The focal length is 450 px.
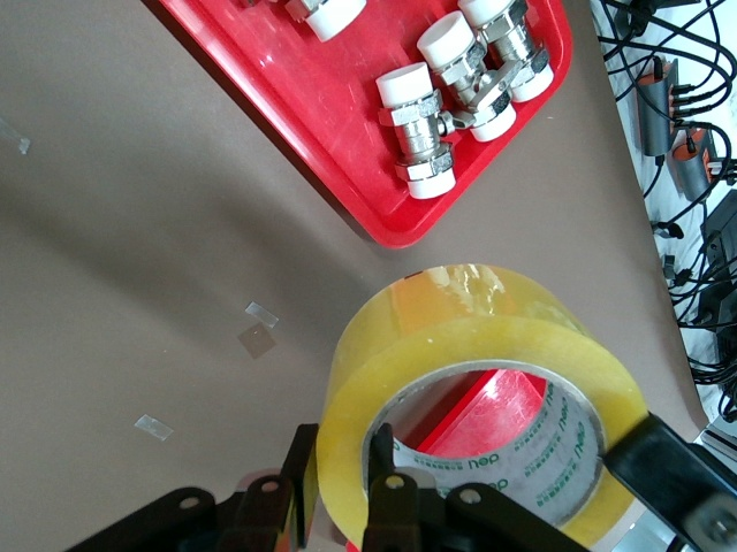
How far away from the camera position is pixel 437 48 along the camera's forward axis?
1.126ft

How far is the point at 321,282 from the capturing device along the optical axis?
0.409m

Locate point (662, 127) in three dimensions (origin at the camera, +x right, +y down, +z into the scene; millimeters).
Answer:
(354, -188, 538)

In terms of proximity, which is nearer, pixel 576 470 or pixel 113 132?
pixel 576 470

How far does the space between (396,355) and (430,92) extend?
27.2cm

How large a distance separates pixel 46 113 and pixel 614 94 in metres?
0.541

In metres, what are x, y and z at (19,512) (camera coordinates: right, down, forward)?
(-0.281, 0.185, 0.354)

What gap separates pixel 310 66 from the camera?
0.335 metres

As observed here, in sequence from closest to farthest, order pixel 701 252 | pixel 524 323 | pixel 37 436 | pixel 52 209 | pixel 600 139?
pixel 524 323
pixel 52 209
pixel 37 436
pixel 600 139
pixel 701 252

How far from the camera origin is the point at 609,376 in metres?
0.136

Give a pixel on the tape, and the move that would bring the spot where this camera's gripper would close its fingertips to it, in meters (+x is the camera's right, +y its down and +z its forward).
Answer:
(484, 334), offset (0.043, -0.047, -0.033)

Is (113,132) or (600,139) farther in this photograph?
(600,139)

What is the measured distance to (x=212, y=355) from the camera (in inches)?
15.12

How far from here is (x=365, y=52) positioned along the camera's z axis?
0.351 metres

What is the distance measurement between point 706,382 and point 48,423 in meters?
1.098

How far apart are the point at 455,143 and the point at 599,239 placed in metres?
0.291

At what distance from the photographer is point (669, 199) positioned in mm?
629

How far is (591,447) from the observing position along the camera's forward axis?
156 mm
